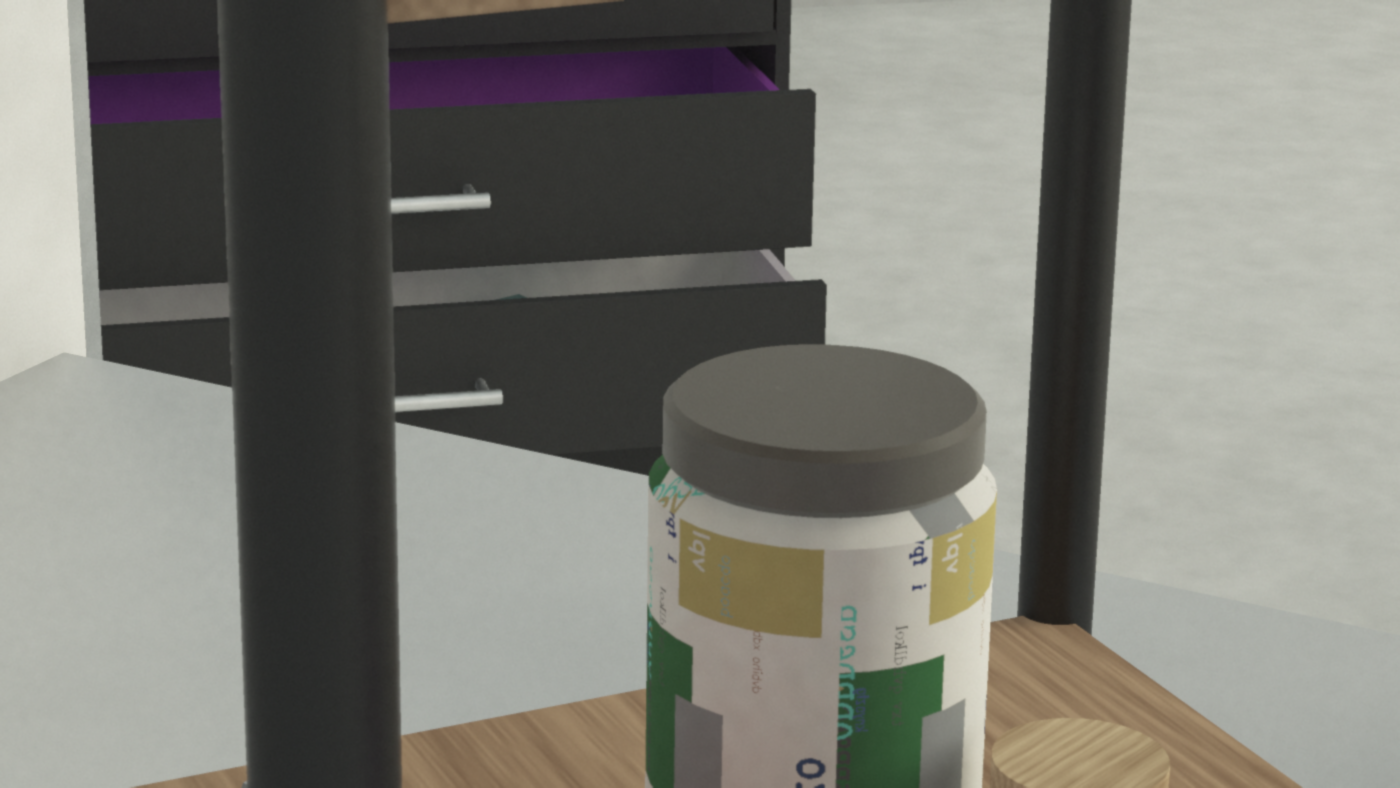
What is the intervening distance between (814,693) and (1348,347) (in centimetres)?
242.6

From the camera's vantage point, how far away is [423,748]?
80.6cm

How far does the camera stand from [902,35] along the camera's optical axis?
4.13 meters

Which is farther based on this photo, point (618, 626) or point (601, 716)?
point (618, 626)

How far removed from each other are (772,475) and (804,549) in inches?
0.66

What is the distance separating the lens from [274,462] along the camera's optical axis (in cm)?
41.1

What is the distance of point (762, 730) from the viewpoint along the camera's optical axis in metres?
0.68

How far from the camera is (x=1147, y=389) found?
2911 mm

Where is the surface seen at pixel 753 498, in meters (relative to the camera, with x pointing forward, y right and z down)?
(0.667, 0.011, 0.022)

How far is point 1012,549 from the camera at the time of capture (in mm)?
2560

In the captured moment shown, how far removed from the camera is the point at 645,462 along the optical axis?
2.54 m

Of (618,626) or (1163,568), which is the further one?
(1163,568)

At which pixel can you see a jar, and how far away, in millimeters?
(819, 574), 666 millimeters

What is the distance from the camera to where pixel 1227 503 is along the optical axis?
265.8cm

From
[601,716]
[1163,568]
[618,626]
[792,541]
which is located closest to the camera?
[792,541]

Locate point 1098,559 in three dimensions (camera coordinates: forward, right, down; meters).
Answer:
(2.544, 0.316, 0.131)

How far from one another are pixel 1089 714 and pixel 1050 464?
74mm

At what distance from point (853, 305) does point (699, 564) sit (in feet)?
8.04
